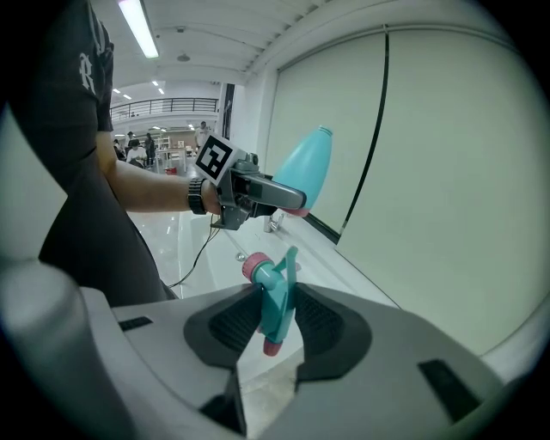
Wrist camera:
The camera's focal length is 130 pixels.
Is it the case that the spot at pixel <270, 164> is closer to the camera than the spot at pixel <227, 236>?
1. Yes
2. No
2. No
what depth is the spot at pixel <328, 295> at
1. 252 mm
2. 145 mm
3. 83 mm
3. 83 mm
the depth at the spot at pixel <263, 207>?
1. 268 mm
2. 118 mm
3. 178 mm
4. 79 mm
1. 268 mm
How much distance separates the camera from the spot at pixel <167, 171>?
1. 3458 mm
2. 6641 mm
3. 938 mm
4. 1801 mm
1. 3458 mm
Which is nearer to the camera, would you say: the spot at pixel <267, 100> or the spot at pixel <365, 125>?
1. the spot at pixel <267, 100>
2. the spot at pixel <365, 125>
2. the spot at pixel <365, 125>
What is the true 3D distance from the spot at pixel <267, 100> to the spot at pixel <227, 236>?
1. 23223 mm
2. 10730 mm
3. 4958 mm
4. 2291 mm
4. 2291 mm
